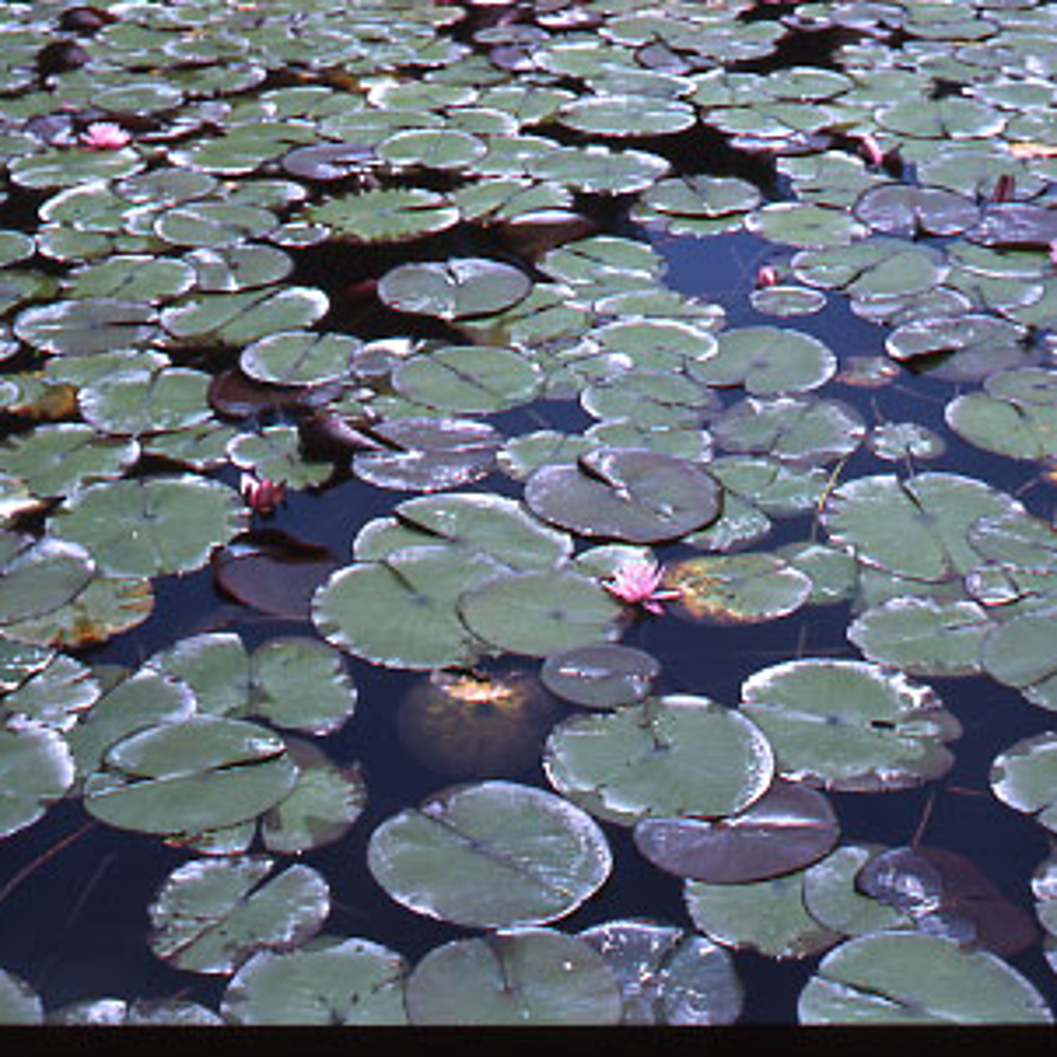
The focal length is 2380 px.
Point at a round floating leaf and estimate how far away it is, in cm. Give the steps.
Location: (918, 985)
Endpoints: (810, 981), (1041, 995)
Span in the image = √((1041 - 810)² + (995 - 981)²) = 231 px
Actual span ≈ 19.0 cm
Depth = focal length × actual span / span in the image = 2380 × 19.0 / 231 = 195.8 cm
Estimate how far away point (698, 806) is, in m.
2.114
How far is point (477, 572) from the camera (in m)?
2.387
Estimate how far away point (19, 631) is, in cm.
231.1
